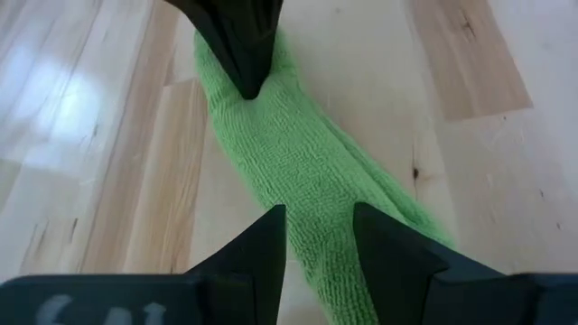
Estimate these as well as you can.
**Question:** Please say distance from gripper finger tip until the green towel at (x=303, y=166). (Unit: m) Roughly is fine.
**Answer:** 0.04

